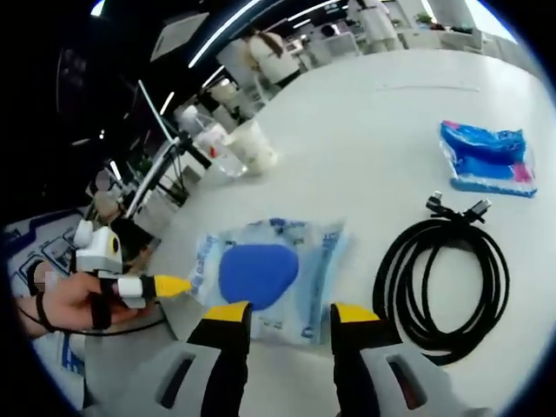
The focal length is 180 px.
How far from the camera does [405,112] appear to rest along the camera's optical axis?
0.21 meters

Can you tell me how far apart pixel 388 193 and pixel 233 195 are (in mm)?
262

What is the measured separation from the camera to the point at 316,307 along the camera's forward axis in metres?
0.12

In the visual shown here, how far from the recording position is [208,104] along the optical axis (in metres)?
3.42

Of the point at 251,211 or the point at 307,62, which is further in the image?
the point at 307,62

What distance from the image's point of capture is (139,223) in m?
1.28

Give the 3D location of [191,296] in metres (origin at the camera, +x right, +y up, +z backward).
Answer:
(-0.142, -0.122, -0.233)

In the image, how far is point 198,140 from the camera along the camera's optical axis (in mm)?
293

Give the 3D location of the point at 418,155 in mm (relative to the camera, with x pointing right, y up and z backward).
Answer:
(149, 68, -160)

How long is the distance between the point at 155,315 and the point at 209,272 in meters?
0.20

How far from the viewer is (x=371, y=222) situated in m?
0.15

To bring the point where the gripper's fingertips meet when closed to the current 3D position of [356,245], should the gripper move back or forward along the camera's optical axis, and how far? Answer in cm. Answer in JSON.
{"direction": "forward", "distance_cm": 2.3}

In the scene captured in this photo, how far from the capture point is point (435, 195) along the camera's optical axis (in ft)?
0.41

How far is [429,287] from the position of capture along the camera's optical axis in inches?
3.76

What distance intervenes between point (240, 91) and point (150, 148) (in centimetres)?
369.7

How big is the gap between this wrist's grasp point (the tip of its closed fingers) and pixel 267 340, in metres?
0.06

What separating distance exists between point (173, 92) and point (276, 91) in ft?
11.48

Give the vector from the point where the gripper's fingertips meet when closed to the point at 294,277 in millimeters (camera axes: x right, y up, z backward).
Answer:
(-3, 1, -28)

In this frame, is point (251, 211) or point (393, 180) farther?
point (251, 211)

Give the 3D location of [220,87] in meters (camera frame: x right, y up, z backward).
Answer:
(-1.483, 2.920, -3.227)

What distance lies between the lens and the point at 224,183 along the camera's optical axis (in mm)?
386

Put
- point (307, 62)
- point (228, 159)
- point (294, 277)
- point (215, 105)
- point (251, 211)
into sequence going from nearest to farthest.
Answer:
point (294, 277), point (251, 211), point (228, 159), point (307, 62), point (215, 105)

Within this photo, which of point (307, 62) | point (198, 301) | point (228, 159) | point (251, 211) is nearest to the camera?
point (198, 301)

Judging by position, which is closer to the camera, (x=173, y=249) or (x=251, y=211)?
(x=251, y=211)

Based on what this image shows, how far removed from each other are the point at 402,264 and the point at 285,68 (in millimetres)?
2178

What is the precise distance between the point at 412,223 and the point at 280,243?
12.9 centimetres

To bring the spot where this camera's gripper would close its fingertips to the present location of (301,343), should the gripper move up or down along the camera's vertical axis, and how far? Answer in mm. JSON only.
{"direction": "down", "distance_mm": 42}
